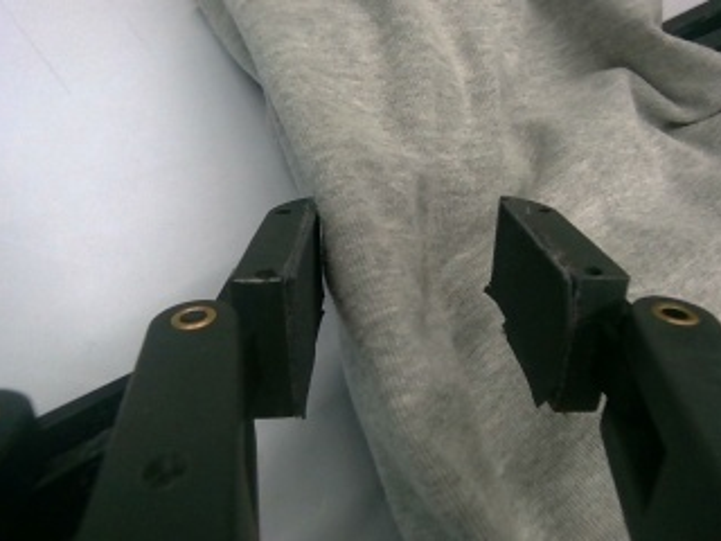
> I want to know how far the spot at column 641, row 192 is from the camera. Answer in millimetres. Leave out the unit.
160
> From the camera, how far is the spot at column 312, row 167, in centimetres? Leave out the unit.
11.3
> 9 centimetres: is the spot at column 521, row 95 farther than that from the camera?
Yes
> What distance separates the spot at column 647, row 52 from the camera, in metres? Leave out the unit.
0.174
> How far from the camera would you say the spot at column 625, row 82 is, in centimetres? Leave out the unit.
17.5
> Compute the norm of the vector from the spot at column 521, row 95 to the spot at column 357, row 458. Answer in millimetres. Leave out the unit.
138
